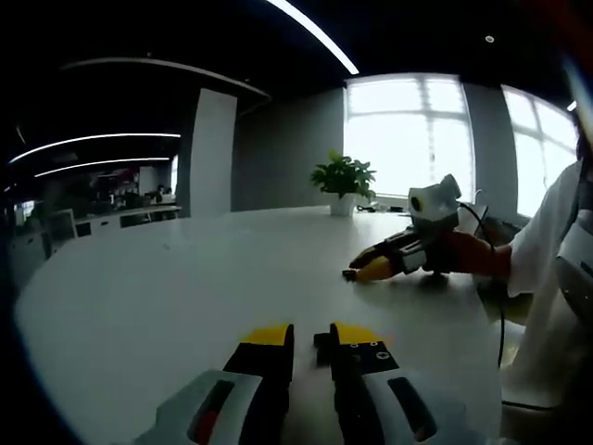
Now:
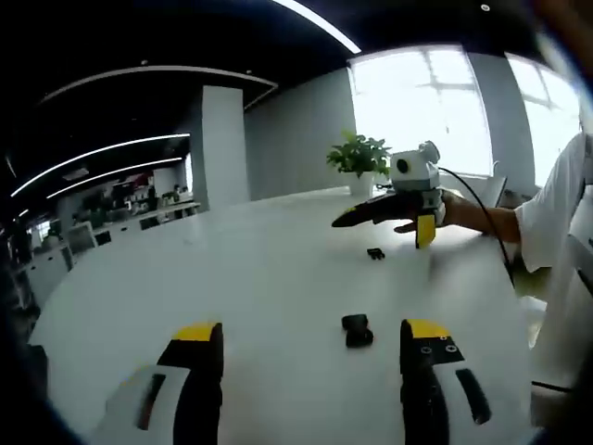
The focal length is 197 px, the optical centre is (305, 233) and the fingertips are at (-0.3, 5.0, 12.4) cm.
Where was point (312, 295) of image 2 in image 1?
[287, 310]
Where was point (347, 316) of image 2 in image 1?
[319, 334]
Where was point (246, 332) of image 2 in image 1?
[221, 341]
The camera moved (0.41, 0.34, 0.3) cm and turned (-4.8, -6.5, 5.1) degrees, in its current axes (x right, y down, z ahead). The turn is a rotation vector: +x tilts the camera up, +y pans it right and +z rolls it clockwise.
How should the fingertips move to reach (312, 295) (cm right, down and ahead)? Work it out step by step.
Match in image 1: (287, 310)
Lens distortion: small
Corrected for the turn = (287, 310) rotated by (4.8, 6.5, -5.1) degrees = (316, 292)
Shift in x = 316 - 312 = 4 px, too small to triangulate
Depth by eye: about 18.2 cm
Right of the camera: about 0.7 cm
Down from the camera: about 5.9 cm
From the fingertips = (right, down, depth) - fingertips = (0.7, 5.9, 18.2) - (-0.3, 5.0, 12.4) = (1.0, 0.9, 5.8) cm
Between the fingers? no
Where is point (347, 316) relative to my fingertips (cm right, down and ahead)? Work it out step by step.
Match in image 1: (319, 334)
Lens distortion: small
Corrected for the turn = (319, 334) rotated by (4.8, 6.5, -5.1) degrees = (349, 313)
Shift in y = 313 - 316 = -3 px, too small to triangulate
Depth by eye: about 13.8 cm
Right of the camera: about 3.2 cm
Down from the camera: about 6.3 cm
From the fingertips = (right, down, depth) - fingertips = (3.2, 6.3, 13.8) - (-0.3, 5.0, 12.4) = (3.5, 1.3, 1.4) cm
Between the fingers? maybe
